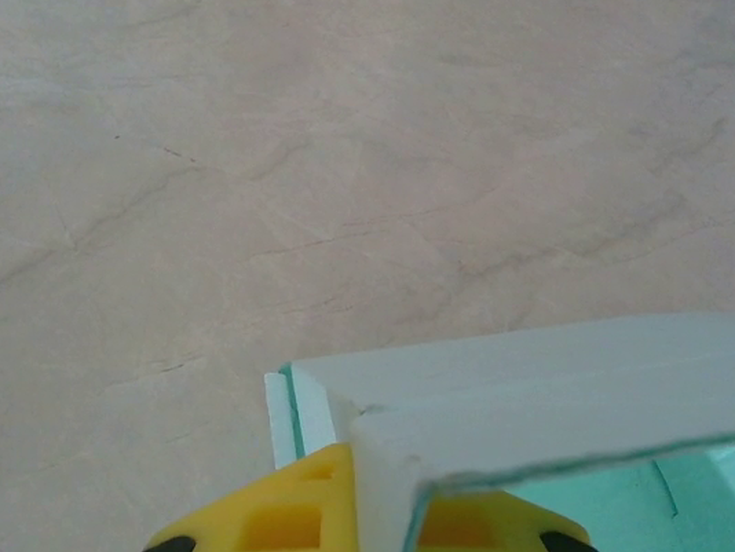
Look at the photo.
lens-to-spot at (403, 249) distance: 25.8 cm.
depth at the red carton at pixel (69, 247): Not in this picture.
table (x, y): (342, 106)
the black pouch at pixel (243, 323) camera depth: Not visible.
